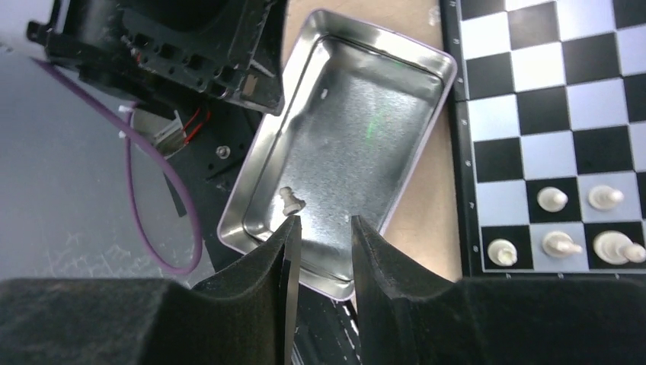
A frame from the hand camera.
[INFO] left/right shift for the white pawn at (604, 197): Right by 7.0 inches.
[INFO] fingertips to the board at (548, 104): 7.5 inches.
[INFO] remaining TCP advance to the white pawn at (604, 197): 1.8 inches.
